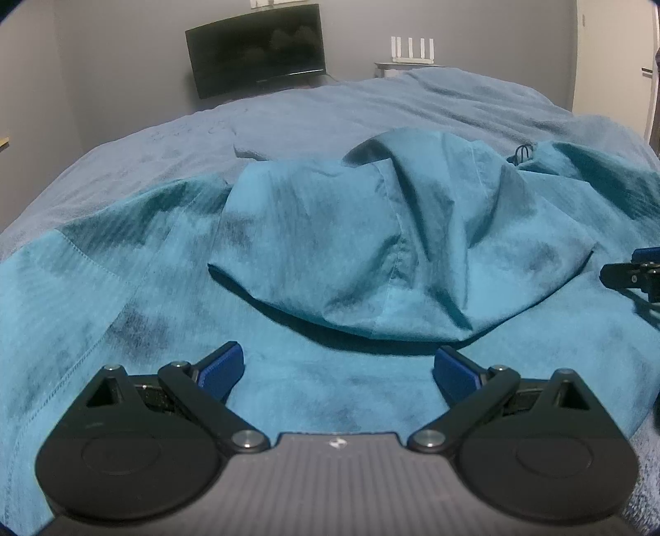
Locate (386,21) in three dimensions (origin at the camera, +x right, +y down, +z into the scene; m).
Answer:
(0.330, -1.676, 1.470)

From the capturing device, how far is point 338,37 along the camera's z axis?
1524 millimetres

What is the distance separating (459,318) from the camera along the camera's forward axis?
164 mm

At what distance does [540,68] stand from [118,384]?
2988 millimetres

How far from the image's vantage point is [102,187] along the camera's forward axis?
0.477 m

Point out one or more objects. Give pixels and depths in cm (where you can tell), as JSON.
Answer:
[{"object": "bed", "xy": [289, 116], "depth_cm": 66.0}, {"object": "large teal garment", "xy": [338, 248]}]

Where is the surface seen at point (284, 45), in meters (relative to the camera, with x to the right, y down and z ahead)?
(-0.306, -1.390, 1.431)

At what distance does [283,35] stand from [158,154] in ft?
4.675

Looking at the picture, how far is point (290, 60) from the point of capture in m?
1.507

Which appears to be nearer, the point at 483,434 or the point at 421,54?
the point at 483,434

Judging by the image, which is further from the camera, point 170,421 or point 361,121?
point 361,121

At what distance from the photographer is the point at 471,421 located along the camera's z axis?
0.066 m

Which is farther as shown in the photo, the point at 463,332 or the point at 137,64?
the point at 137,64

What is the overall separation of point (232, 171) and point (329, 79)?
1.685 metres

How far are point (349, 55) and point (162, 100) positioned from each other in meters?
1.285

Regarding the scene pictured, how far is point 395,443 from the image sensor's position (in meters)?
0.060

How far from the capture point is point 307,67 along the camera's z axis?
156.0 centimetres

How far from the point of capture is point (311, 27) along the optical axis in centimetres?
137.7
